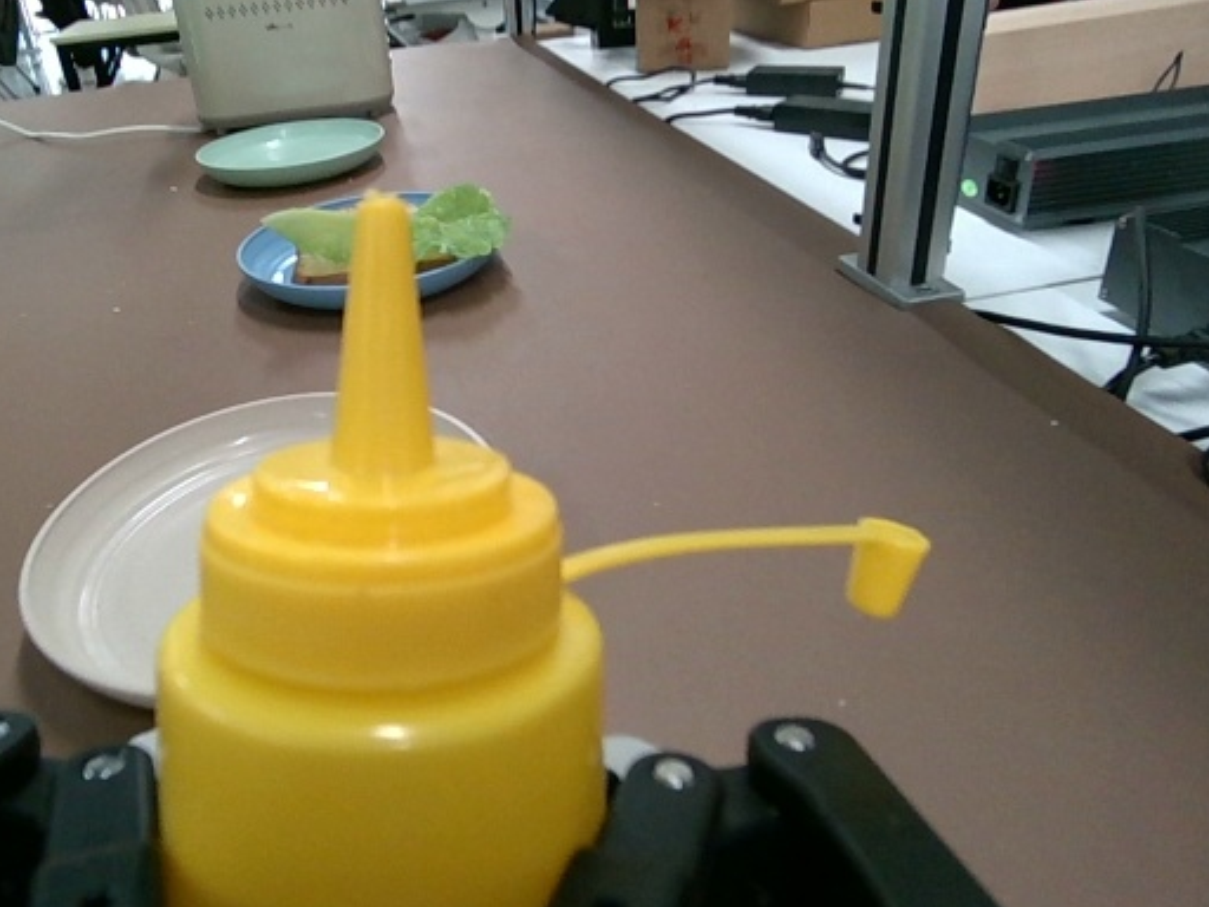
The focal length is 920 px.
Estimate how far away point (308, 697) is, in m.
0.085
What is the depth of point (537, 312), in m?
0.598
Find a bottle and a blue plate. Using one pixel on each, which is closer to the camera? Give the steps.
Bottle: at (378, 702), depth ≈ 8.4 cm
Blue plate: at (268, 256), depth ≈ 67.1 cm
Compare the depths: 8.4 < 67.1
Answer: bottle
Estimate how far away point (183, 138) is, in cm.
116.2
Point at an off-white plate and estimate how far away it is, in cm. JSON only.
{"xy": [112, 563], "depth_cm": 39.0}
